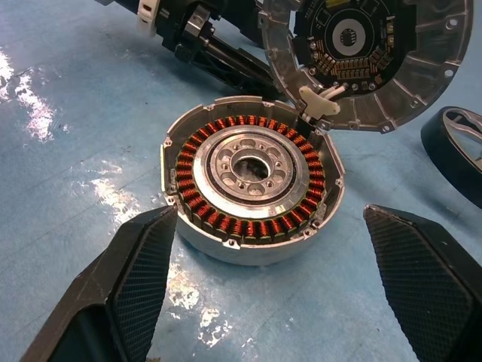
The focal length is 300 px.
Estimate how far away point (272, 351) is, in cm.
13.9
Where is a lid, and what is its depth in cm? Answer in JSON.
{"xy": [388, 56], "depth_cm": 12.8}
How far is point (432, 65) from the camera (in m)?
0.118
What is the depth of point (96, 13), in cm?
27.2
